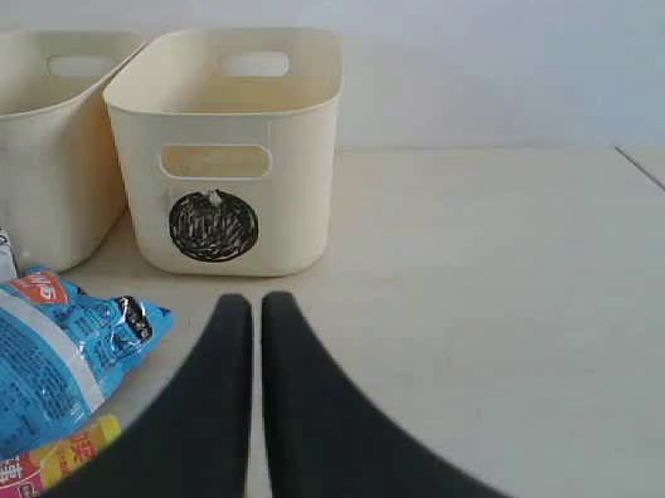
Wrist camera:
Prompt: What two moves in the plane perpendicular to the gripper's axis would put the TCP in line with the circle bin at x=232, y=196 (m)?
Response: Shift 0.016 meters left and 0.102 meters down.

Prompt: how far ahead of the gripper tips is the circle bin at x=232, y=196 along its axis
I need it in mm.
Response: About 310 millimeters.

